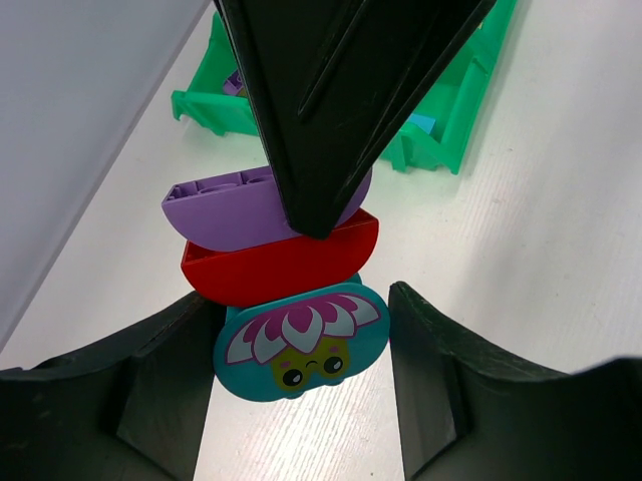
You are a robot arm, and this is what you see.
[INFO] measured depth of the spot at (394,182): 15.4 inches.
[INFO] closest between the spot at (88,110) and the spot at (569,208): The spot at (569,208).
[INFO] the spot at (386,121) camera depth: 3.4 inches.
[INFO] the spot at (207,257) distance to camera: 4.5 inches.
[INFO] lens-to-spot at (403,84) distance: 3.2 inches.
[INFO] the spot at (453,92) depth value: 15.6 inches.
